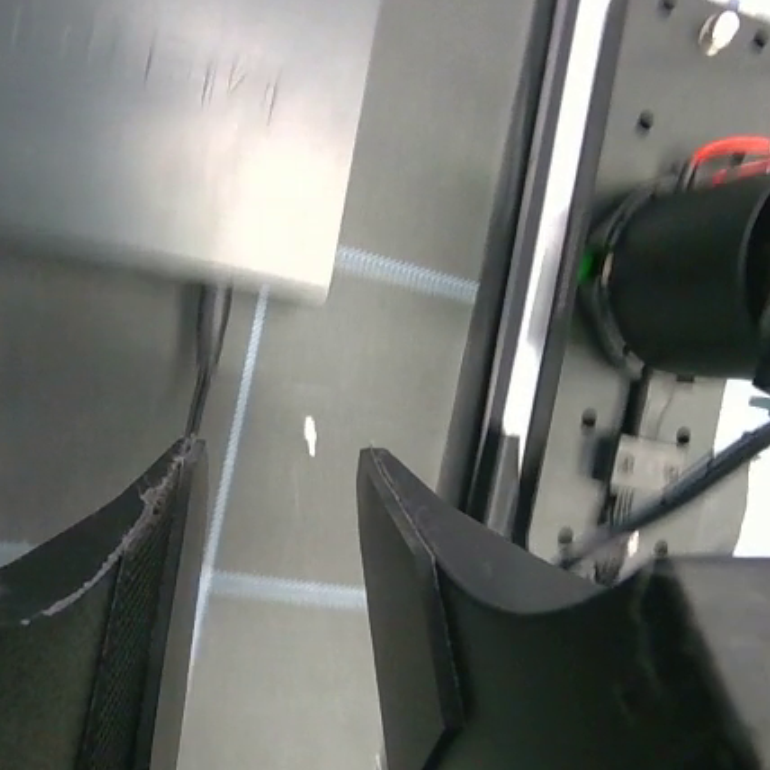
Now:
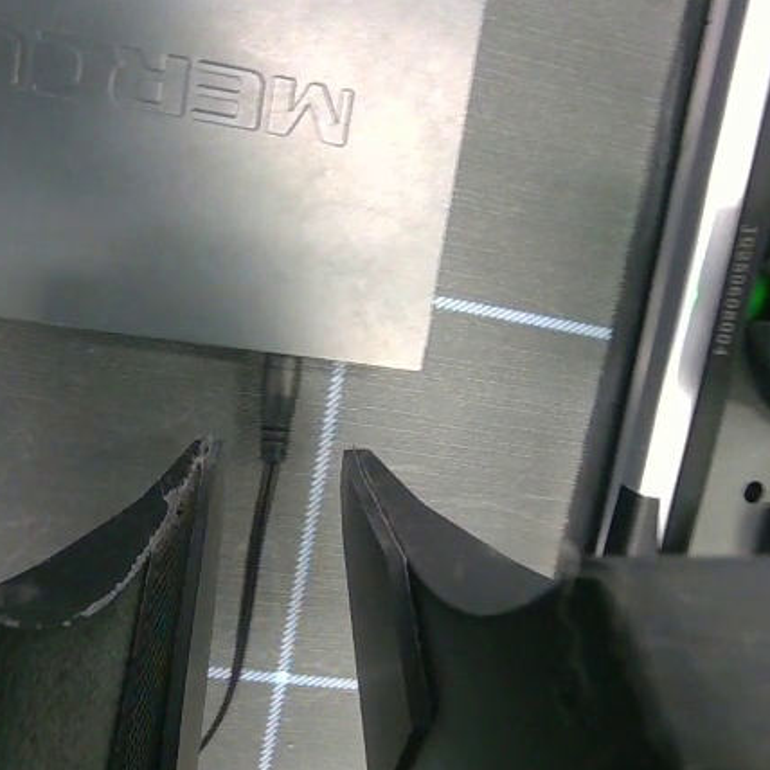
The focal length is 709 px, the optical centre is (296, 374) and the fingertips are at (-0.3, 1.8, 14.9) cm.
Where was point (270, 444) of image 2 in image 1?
[204, 364]
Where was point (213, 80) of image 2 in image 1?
[166, 54]
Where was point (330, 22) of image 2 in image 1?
[260, 17]
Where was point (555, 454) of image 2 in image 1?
[436, 385]
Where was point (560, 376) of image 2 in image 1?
[439, 320]
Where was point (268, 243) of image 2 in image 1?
[208, 186]
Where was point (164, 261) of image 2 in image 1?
[124, 195]
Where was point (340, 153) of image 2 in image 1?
[266, 120]
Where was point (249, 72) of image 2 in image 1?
[195, 51]
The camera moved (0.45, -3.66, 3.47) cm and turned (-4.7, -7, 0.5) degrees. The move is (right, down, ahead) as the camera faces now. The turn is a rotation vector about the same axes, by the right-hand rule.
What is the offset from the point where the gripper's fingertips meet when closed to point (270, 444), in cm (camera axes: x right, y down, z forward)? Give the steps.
In image 1: (204, 364)
Lens distortion: small
With the camera's turn undone = (204, 364) rotated by (4.7, 7, -0.5) degrees = (291, 306)
Disparity in y = 306 - 444 = -138 px
Pixels from centre = 306 - 374 = -68 px
Depth = (focal length · move down - pixels from centre · move ahead) / disparity = (709 · (-3.66) - (-68) · 3.47) / (-138) = (-2594.94 - (-235.96)) / (-138) = -2358.98 / (-138) = 17.1 cm
Right of the camera = (x - centre x) · depth / focal length = (270 - 296) · 17.1 / 709 = -0.6 cm
Down from the camera = (y - centre y) · depth / focal length = (444 - 374) · 17.1 / 709 = 1.7 cm
Offset = (right, down, depth) - fingertips = (-0.6, 1.7, 17.1) - (-0.3, 1.8, 14.9) = (-0.3, -0.1, 2.2) cm
Would the fingertips close on that exact spot? maybe
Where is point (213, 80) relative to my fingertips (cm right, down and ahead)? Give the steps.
In image 1: (166, 54)
Lens distortion: small
With the camera's turn undone = (166, 54) rotated by (4.7, 7, -0.5) degrees = (247, -12)
Disparity in y = -12 - 80 = -92 px
Pixels from centre = -12 - 374 = -386 px
Depth = (focal length · move down - pixels from centre · move ahead) / disparity = (709 · (-3.66) - (-386) · 3.47) / (-92) = (-2594.94 - (-1339.42)) / (-92) = -1255.52 / (-92) = 13.6 cm
Right of the camera = (x - centre x) · depth / focal length = (213 - 296) · 13.6 / 709 = -1.6 cm
Down from the camera = (y - centre y) · depth / focal length = (80 - 374) · 13.6 / 709 = -5.6 cm
Offset = (right, down, depth) - fingertips = (-1.6, -5.6, 13.6) - (-0.3, 1.8, 14.9) = (-1.3, -7.4, -1.3) cm
Would the fingertips close on that exact spot? no
